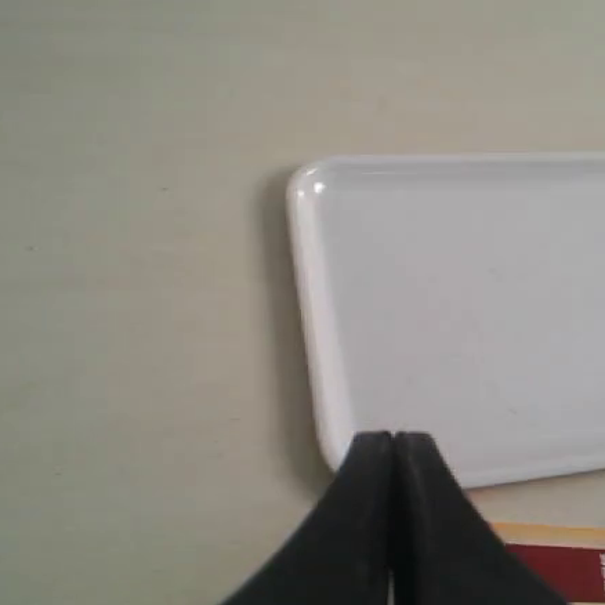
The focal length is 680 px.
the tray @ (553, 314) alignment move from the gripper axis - Right 8.5 cm; down 6.3 cm
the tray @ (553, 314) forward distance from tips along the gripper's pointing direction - 24.0 cm
